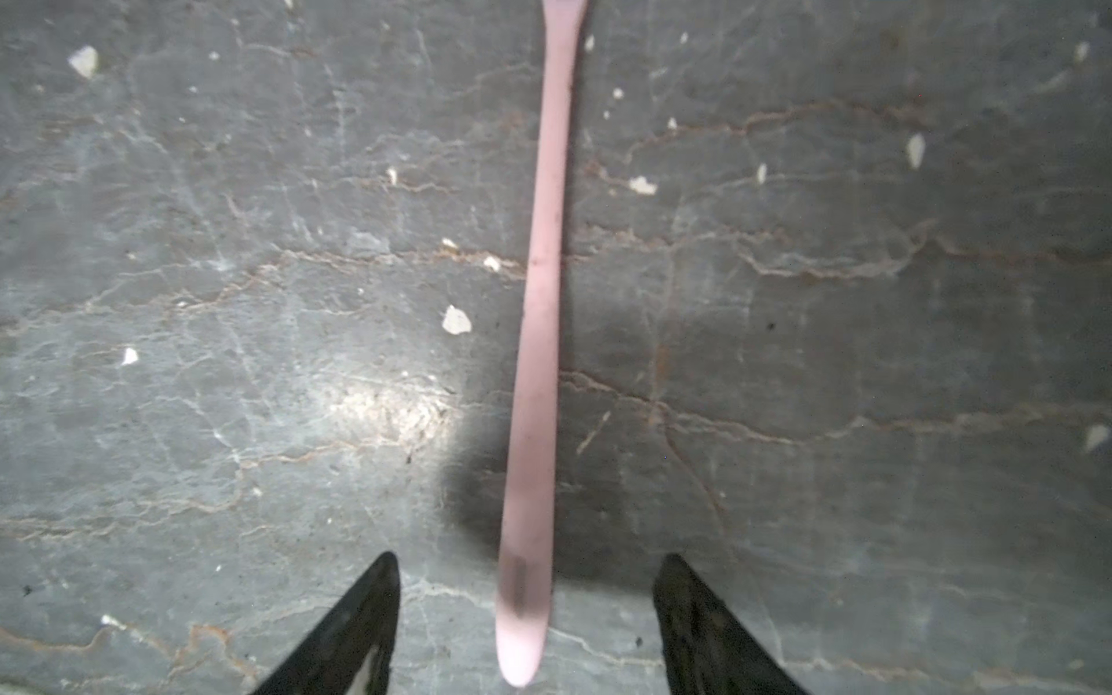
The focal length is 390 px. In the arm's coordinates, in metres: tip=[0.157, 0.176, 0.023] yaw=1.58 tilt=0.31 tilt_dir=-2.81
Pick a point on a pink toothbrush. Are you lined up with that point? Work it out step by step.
Pink toothbrush: at (523, 604)
Going straight down, the gripper lands at: (542, 542)
Gap right in the picture ≈ -0.005 m
Gap up in the picture ≈ -0.016 m
Picture right, in the arm's axes = (cos(yaw), sin(yaw)) = (cos(1.58), sin(1.58)) = (-0.009, 1.000)
Picture up, in the arm's axes = (-sin(yaw), cos(yaw)) = (-1.000, -0.009)
Move = gap right × picture right + gap up × picture up = -0.005 × (-0.009, 1.000) + (-0.016) × (-1.000, -0.009) = (0.016, -0.005) m
New position = tip + move = (0.157, 0.176) + (0.016, -0.005) = (0.173, 0.171) m
Length of the move = √(0.016² + (-0.005)²) = 0.017 m
Lined up (within 0.02 m)? 0.017 < 0.02, so yes
